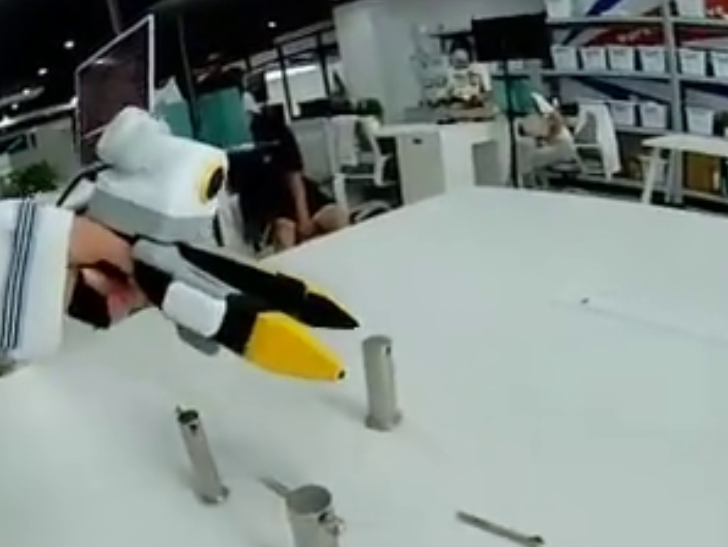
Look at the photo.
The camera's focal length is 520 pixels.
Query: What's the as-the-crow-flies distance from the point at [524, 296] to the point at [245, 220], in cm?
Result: 215.5 cm.
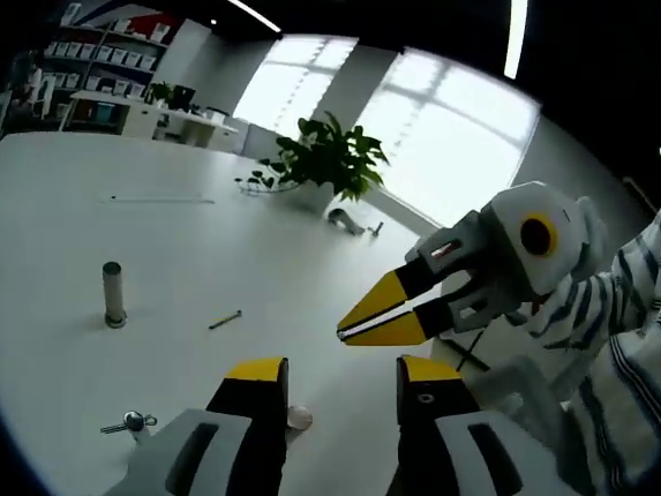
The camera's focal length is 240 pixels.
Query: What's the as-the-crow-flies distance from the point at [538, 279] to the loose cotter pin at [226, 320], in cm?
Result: 30.0 cm.
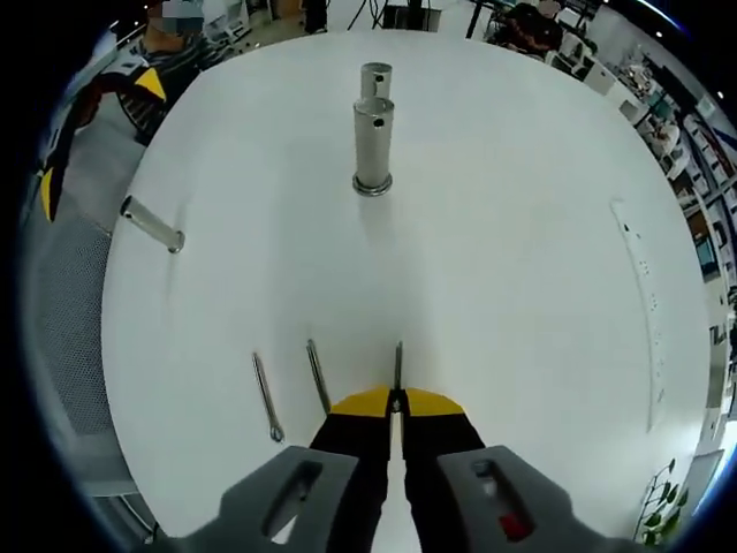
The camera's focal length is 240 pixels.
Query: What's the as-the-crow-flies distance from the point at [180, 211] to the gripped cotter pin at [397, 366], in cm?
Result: 20.8 cm.
